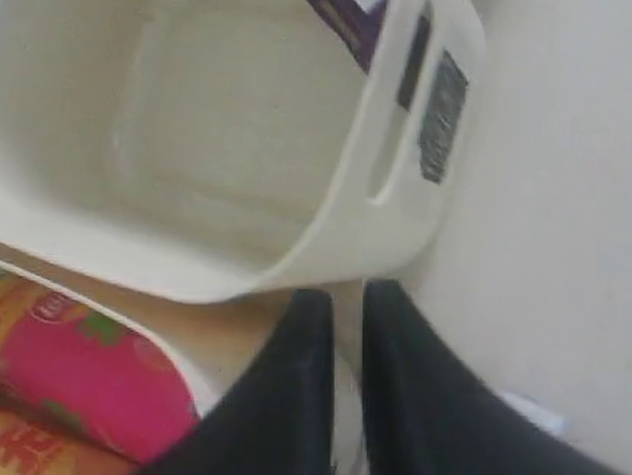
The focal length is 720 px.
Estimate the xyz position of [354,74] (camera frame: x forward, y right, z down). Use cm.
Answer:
(38.2, 2.0, -8.7)

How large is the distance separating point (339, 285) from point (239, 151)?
9.8 cm

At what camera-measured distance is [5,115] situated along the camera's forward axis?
1.278ft

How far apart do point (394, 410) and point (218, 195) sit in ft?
1.109

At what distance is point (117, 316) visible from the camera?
0.837ft

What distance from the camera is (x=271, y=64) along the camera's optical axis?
408 millimetres

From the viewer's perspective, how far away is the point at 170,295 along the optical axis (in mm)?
244

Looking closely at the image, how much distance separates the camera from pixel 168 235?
42.2 cm

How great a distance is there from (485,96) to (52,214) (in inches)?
8.77

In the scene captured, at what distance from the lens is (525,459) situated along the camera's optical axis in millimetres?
73

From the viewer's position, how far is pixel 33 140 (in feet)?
1.333

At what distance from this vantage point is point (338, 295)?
1.247ft

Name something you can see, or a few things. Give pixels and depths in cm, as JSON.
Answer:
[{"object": "pink chip tube", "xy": [75, 371], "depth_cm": 37.1}, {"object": "small purple carton", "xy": [354, 0], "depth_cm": 27.6}]

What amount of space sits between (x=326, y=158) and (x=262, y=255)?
0.063 meters

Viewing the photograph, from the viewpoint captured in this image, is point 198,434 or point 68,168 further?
point 68,168

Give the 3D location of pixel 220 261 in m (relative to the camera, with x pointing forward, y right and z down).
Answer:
(0.358, -0.047, 0.012)

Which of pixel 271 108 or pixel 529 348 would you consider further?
pixel 271 108

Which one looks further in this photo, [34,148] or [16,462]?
[34,148]
